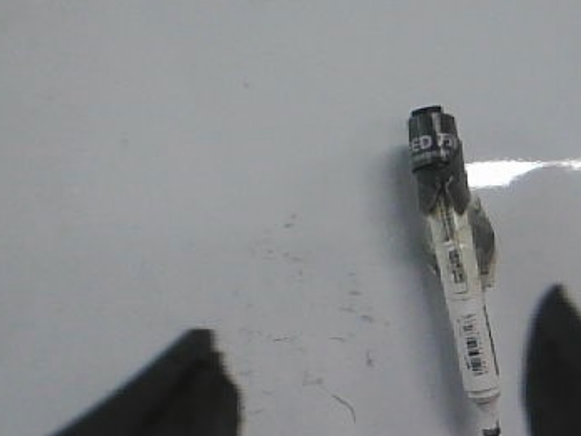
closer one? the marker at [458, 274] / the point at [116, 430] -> the point at [116, 430]
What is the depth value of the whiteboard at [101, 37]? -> 36.1 cm
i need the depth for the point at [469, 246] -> 31.4 cm
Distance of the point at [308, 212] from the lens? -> 34.8 cm
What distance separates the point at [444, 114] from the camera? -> 31.4 cm
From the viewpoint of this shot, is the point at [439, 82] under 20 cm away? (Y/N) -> N
